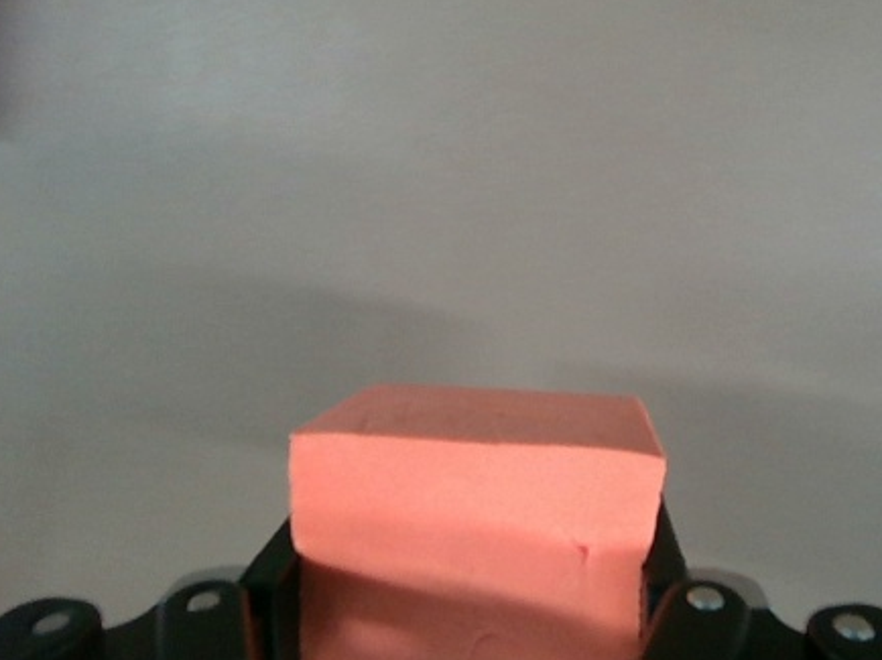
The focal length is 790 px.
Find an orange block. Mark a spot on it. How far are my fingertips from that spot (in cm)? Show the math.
Where the fingertips would meet: pixel (481, 554), depth ≈ 16.4 cm
Orange block: pixel (472, 526), depth ≈ 12.7 cm
Ahead = object depth - fingertip depth = 12.7 - 16.4 = -3.7 cm
Right of the fingertips ≈ 0.1 cm
Down from the fingertips ≈ -1.8 cm
Distance = sqrt(ahead^2 + right^2 + down^2) = sqrt((-3.7)^2 + 0.1^2 + (-1.8)^2) = 4.1 cm
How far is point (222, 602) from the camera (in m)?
0.11
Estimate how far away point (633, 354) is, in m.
0.30
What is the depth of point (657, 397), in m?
0.30
